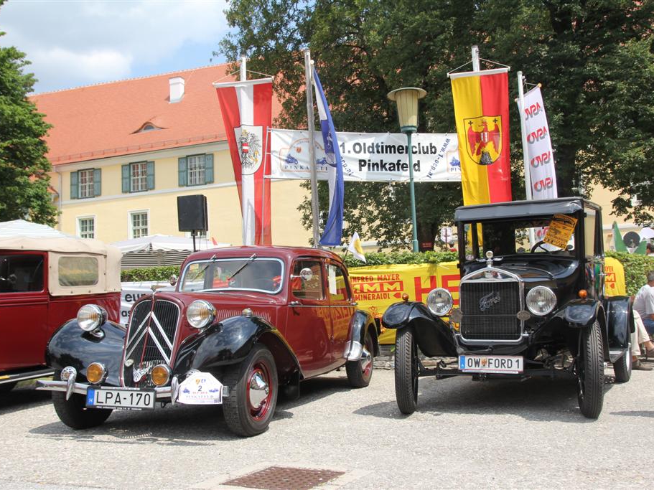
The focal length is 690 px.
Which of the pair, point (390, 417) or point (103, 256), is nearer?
point (390, 417)

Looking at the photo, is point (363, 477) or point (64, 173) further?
point (64, 173)

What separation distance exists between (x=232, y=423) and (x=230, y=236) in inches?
1332

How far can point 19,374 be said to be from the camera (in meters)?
7.89

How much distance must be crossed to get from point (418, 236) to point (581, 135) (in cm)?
645

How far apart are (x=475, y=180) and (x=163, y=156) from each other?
3140 centimetres

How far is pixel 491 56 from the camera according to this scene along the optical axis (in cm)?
1804

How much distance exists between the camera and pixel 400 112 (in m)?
12.4

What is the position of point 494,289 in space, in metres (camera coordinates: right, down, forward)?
(1.75, 0.46, 7.16)

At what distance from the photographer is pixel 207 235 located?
130 feet

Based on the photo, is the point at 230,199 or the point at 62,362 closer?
the point at 62,362

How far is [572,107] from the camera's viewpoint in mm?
18202

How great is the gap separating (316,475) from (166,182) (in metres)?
37.7

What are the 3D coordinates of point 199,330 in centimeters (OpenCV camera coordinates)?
(-115, 77, 627)

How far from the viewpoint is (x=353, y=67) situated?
22945mm

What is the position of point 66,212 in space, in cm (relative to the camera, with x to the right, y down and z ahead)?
(-1654, -205, 4398)

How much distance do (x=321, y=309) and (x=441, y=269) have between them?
461 cm

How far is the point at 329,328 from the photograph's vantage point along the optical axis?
809cm

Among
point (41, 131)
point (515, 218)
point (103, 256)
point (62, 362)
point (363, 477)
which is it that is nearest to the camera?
point (363, 477)

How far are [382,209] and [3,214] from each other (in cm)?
1348

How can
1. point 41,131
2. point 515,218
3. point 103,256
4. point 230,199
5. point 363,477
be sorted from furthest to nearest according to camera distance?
point 230,199 → point 41,131 → point 103,256 → point 515,218 → point 363,477

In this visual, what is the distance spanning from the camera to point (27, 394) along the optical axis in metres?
9.46

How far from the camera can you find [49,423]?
7248 mm
